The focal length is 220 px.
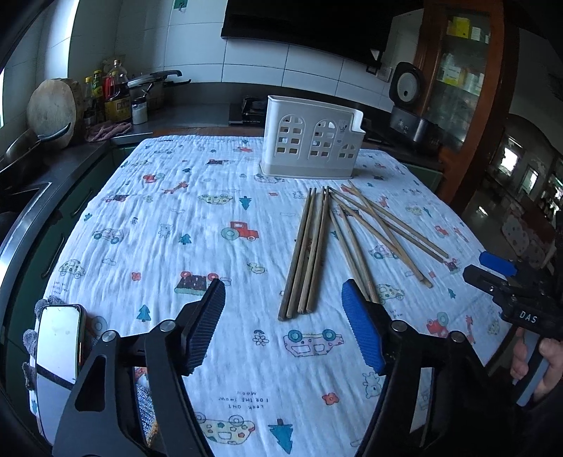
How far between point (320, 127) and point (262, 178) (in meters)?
0.137

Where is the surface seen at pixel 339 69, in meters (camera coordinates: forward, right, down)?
(0.984, 0.319, -0.914)

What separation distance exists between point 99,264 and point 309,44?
4.031 ft

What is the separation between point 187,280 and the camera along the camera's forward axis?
0.661 feet

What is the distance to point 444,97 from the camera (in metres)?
0.888

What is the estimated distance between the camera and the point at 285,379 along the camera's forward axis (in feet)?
0.476

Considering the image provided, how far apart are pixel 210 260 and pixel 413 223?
1.151 feet

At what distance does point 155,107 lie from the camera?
774 mm

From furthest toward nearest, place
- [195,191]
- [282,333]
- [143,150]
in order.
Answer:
[143,150], [195,191], [282,333]

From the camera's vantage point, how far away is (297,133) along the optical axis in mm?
348

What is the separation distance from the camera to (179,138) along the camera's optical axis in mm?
491

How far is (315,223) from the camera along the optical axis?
30.1 centimetres

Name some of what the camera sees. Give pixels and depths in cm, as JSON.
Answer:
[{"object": "white cartoon-print cloth", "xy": [210, 218], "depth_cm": 27.8}]

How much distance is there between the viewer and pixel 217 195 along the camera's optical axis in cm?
31.8

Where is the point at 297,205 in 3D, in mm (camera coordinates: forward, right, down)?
(330, 21, -34)

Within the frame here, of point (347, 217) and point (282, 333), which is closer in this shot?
point (282, 333)

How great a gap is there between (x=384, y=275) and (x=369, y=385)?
0.140 m

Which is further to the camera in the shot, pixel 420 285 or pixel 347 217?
pixel 347 217
